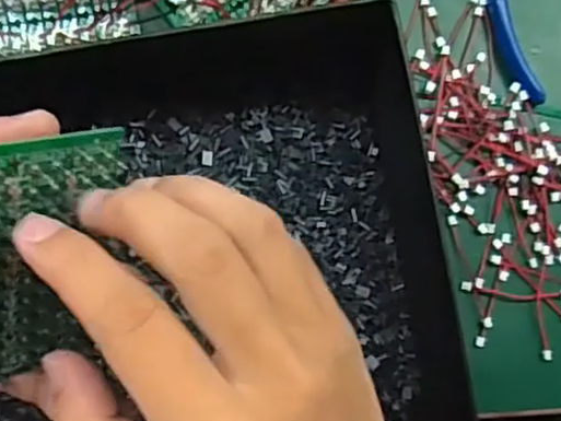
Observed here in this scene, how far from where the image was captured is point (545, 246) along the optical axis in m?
0.37

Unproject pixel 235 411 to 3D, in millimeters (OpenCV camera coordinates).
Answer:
(-11, 51, 180)

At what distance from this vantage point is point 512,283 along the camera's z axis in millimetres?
363

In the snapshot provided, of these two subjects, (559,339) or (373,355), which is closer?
(373,355)

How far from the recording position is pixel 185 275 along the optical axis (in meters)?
0.18

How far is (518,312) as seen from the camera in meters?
0.36

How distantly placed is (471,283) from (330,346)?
6.91 inches

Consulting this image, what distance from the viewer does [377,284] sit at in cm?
31.8

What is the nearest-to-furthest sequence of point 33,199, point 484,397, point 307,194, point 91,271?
point 91,271, point 33,199, point 307,194, point 484,397

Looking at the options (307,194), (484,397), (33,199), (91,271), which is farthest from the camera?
(484,397)

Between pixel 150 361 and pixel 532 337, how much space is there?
24.3 cm

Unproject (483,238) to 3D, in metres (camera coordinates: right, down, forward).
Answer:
(0.102, 0.015, 0.363)

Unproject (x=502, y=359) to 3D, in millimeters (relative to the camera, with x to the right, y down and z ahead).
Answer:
(112, 75, 359)

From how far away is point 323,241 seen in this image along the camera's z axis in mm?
312

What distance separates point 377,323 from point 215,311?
0.15m

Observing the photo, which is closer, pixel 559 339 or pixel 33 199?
pixel 33 199

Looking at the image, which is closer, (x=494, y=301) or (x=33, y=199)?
(x=33, y=199)

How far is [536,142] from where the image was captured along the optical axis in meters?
0.37

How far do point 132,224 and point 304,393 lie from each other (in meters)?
0.06

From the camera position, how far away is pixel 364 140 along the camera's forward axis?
0.32 meters

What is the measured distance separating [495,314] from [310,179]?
0.13 meters

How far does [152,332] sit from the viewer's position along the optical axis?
0.18 meters

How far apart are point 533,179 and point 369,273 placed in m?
0.11
